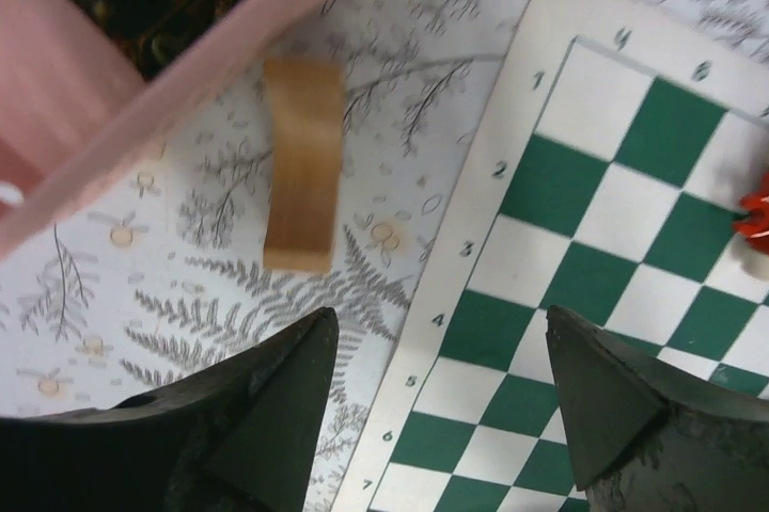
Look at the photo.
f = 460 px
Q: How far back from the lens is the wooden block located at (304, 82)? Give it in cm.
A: Approx. 15.8 cm.
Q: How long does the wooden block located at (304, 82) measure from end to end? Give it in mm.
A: Approx. 75 mm.
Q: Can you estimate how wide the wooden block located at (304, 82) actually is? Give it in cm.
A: Approx. 2.6 cm.
